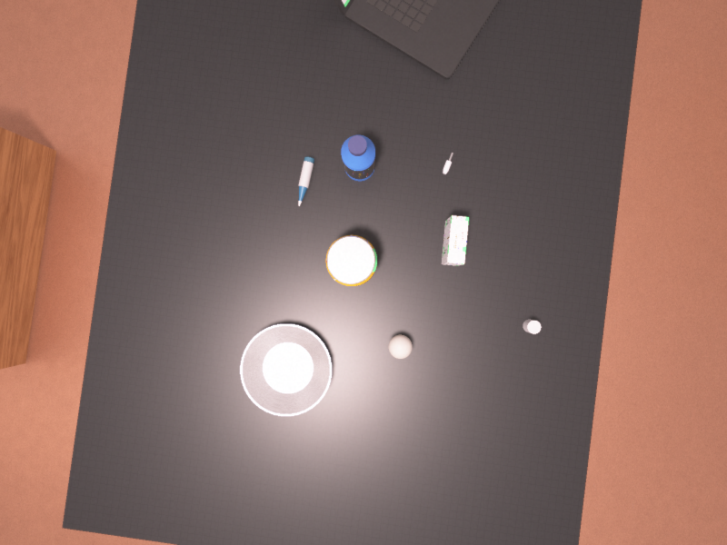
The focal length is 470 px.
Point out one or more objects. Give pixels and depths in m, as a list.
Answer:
- bottle (358, 157): 0.759 m
- plate (285, 370): 0.861 m
- marker (305, 177): 0.855 m
- box (454, 241): 0.793 m

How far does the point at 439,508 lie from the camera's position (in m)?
0.853

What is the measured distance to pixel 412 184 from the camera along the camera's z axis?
86.9 centimetres

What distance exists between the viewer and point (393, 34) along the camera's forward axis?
2.837 ft

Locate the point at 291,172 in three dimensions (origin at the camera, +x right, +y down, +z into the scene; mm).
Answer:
(-136, -188, 875)

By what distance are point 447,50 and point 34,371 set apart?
1.580 m

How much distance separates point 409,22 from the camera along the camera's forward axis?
86.4 centimetres

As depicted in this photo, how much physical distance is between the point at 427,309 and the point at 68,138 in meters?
1.386

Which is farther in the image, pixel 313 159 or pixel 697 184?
pixel 697 184

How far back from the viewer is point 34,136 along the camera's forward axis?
5.066ft

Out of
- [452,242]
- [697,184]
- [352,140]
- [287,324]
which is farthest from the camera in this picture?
[697,184]

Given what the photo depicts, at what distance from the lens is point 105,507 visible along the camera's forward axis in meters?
0.866

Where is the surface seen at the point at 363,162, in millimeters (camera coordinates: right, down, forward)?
(1, -182, 769)

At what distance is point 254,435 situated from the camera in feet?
2.833

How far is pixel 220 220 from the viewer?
2.871 ft

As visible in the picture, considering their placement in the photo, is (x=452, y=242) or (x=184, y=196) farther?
(x=184, y=196)

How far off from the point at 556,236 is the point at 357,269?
1.254 ft

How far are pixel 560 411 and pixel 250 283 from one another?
24.32 inches
